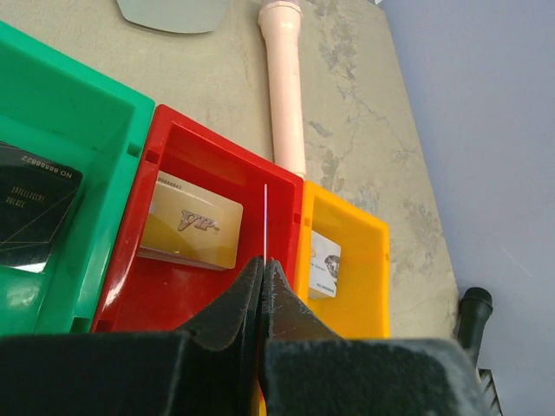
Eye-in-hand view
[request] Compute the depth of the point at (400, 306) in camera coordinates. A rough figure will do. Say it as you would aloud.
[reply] Forty-six centimetres.
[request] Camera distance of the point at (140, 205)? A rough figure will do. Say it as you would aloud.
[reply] Seventeen centimetres.
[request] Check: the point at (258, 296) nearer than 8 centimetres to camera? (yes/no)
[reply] No.
